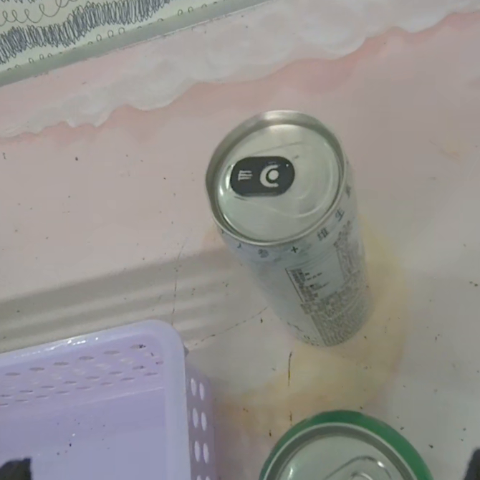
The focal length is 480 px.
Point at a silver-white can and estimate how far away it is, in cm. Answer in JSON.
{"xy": [279, 179], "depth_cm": 18.0}
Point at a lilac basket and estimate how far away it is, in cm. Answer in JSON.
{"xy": [98, 403], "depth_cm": 31.0}
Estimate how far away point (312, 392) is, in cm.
28.2
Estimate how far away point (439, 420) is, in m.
0.26
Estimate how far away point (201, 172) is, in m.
0.38
